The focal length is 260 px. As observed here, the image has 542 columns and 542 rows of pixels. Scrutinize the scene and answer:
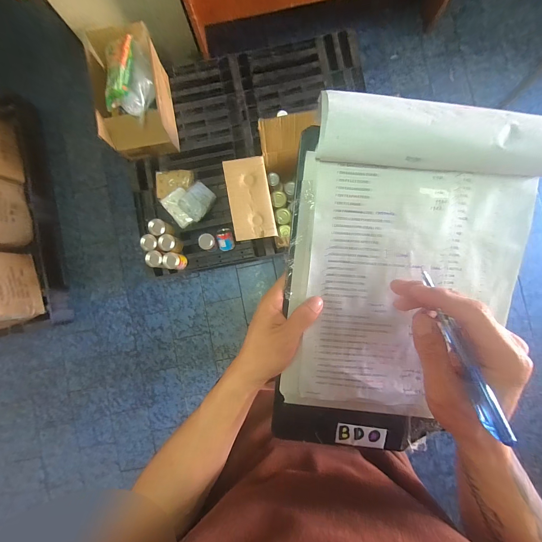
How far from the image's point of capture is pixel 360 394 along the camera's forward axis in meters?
0.288

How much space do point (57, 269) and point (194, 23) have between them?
138.3 centimetres

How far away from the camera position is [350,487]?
26.3 centimetres

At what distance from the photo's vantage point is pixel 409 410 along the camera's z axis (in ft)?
0.972

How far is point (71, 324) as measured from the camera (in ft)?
4.659

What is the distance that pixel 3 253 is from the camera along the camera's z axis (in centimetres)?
112.2

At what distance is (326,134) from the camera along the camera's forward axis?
231mm

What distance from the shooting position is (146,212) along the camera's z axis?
1272 mm

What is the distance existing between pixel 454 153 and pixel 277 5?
144.9cm

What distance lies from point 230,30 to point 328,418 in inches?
74.62

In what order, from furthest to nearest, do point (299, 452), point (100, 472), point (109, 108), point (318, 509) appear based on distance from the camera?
point (100, 472)
point (109, 108)
point (299, 452)
point (318, 509)

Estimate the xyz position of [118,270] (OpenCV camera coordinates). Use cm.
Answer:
(-86.5, -0.3, 144.6)

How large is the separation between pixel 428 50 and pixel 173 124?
1475 millimetres

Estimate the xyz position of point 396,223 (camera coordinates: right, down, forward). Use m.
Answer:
(0.126, -0.048, 0.258)

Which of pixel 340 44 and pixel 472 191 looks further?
pixel 340 44

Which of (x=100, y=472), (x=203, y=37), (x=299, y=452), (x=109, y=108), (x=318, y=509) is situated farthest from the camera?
(x=100, y=472)

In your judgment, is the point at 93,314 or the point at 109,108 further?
the point at 93,314

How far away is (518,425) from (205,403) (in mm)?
1903

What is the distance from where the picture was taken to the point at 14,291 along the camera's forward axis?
1.105 metres

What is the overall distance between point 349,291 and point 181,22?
167.6 cm

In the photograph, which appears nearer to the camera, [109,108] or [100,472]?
[109,108]

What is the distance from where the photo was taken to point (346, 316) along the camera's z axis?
27.7 centimetres

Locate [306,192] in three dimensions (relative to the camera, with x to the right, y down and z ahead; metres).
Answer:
(0.035, -0.078, 0.254)
